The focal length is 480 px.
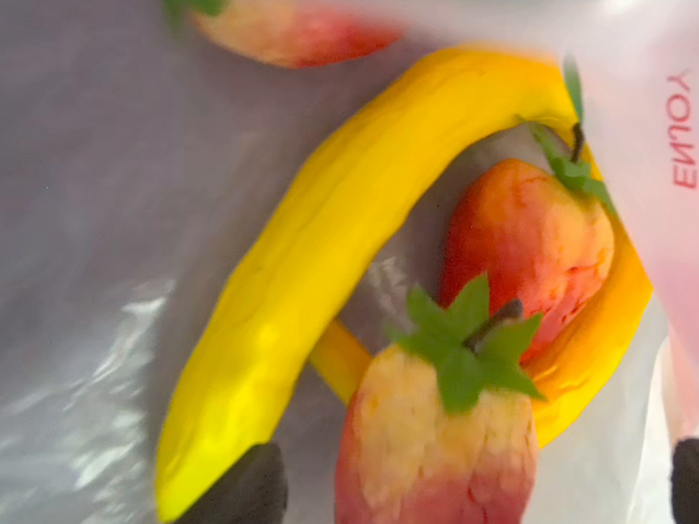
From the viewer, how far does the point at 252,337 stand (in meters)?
0.125

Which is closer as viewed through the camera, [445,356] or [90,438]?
[445,356]

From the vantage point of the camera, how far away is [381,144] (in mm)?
128

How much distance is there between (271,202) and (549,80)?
0.092 metres

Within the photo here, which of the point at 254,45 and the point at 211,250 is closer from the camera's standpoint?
the point at 254,45

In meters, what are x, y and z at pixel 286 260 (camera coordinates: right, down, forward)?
(-0.014, -0.001, 0.125)

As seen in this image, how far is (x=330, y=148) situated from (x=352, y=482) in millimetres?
75

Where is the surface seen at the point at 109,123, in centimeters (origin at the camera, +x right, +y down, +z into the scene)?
(-5.5, -3.2, 13.0)

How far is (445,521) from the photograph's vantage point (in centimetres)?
10.9

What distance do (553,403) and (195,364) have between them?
0.112 m

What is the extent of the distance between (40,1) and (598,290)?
0.565 feet

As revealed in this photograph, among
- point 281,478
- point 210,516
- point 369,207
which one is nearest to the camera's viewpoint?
point 210,516

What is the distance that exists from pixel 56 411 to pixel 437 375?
9.0cm

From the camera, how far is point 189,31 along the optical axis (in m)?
0.132

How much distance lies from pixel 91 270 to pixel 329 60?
2.92 inches

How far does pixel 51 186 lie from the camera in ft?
0.424

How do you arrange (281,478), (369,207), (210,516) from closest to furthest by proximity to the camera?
(210,516)
(281,478)
(369,207)

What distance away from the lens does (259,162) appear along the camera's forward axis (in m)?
0.145

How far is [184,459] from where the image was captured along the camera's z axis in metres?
0.128

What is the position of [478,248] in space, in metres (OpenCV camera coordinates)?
(0.041, -0.004, 0.149)

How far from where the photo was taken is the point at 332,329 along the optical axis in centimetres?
15.0

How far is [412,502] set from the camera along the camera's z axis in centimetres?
11.0

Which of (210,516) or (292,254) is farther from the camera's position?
(292,254)
